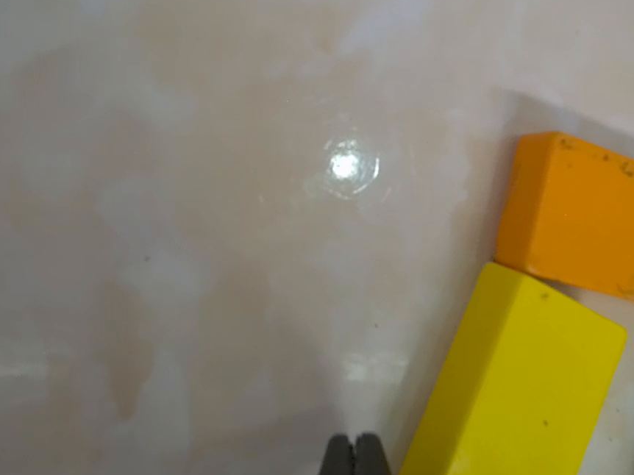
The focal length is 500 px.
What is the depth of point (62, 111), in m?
0.089
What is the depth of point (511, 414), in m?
0.098
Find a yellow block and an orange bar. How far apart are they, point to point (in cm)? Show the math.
Yellow block: at (488, 470), depth ≈ 9.7 cm
Orange bar: at (615, 228), depth ≈ 10.5 cm
Gap in the image plane ≈ 5.3 cm
Depth gap = 10.5 - 9.7 = 0.8 cm
Straight-line distance = √(gap in the image plane² + depth gap²) = √(5.3² + 0.8²) = 5.4 cm
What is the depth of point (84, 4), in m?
0.090
